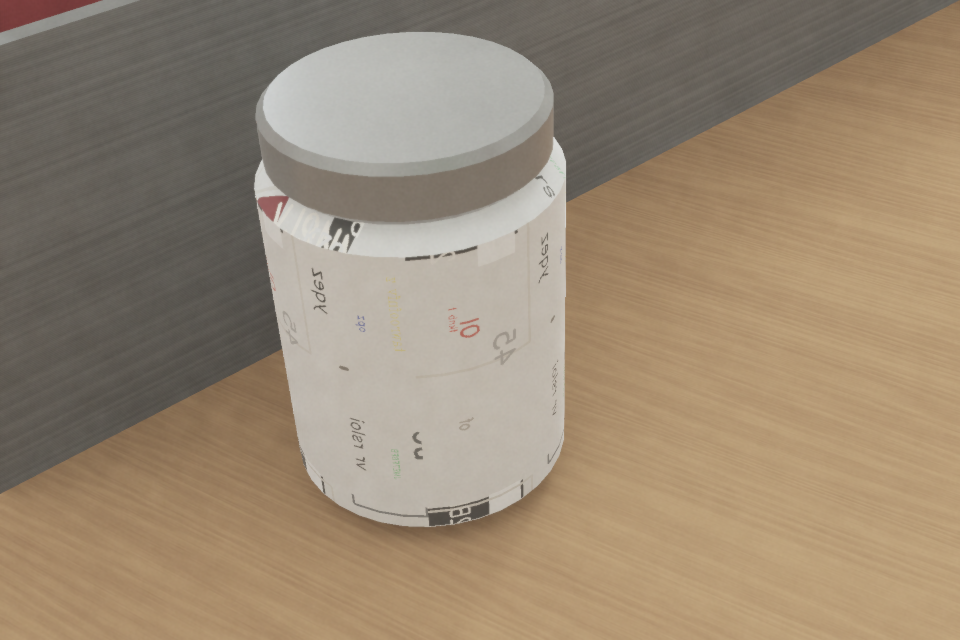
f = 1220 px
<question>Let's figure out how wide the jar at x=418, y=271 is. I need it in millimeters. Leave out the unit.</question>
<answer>69</answer>
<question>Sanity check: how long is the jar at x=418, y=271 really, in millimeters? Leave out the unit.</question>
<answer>122</answer>
